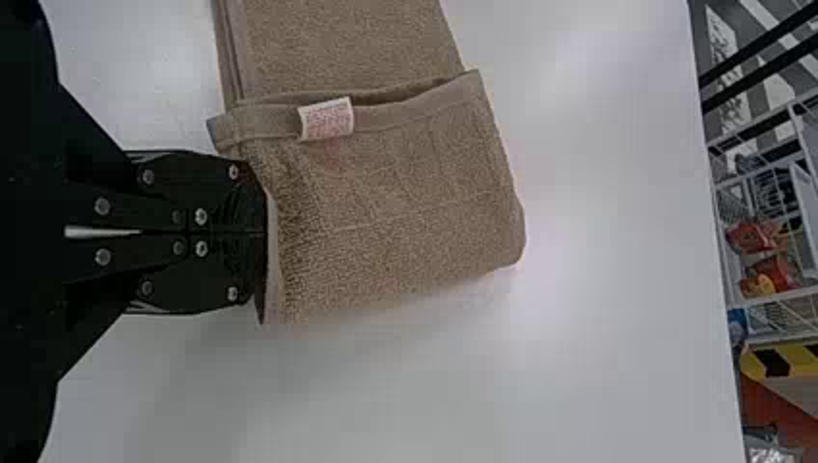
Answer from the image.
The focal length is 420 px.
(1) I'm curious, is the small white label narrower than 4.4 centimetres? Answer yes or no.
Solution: yes
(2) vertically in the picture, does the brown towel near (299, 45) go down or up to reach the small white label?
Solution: down
